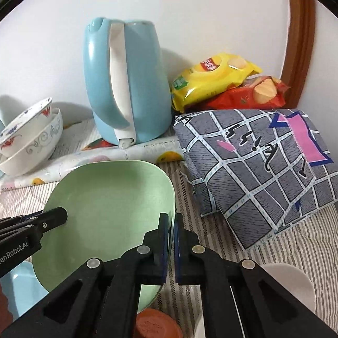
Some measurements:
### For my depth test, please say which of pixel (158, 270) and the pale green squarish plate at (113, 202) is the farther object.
The pale green squarish plate at (113, 202).

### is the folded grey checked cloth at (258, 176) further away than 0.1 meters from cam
Yep.

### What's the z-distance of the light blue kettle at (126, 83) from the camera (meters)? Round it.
0.18 meters.

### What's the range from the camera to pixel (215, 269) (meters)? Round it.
0.06 meters.

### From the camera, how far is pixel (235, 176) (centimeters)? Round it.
15 centimeters.

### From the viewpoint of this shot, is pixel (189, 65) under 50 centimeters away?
Yep.

